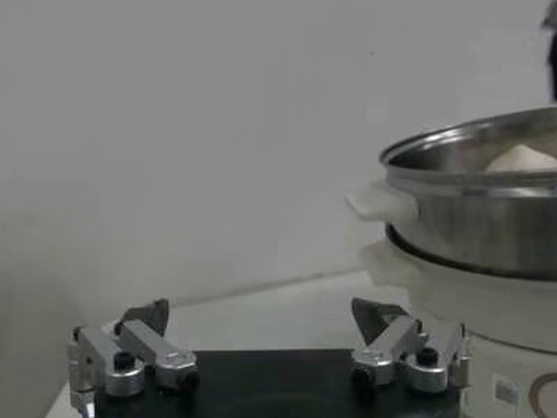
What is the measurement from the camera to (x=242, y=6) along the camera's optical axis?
643 millimetres

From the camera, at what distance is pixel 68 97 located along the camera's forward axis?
2.141 feet

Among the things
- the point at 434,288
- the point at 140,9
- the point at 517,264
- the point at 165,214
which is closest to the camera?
the point at 517,264

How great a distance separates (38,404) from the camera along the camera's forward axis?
759 mm

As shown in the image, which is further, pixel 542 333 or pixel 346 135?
pixel 346 135

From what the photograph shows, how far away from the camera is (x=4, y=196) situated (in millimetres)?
678

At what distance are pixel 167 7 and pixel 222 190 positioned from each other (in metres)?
0.279

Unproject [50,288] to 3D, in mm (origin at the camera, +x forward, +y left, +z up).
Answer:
(717, 374, -130)

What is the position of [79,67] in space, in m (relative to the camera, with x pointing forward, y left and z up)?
(0.644, 0.294, 0.209)

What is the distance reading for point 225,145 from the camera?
27.05 inches

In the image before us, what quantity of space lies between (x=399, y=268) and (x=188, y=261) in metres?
0.410

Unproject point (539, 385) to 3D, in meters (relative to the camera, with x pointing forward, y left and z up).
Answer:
(0.331, -0.179, -0.121)

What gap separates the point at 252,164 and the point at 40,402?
550mm

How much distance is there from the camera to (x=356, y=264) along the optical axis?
29.34 inches

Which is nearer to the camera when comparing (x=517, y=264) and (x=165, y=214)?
(x=517, y=264)

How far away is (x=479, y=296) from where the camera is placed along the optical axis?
0.344 m

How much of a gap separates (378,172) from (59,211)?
1.646ft

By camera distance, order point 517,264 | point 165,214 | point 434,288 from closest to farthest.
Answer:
point 517,264 → point 434,288 → point 165,214

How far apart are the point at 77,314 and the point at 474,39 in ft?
2.447

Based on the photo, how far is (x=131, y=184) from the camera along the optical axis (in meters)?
0.689

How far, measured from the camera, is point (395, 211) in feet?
1.242

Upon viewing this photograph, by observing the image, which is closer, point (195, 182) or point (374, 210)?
point (374, 210)

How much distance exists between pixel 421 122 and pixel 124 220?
0.479 meters
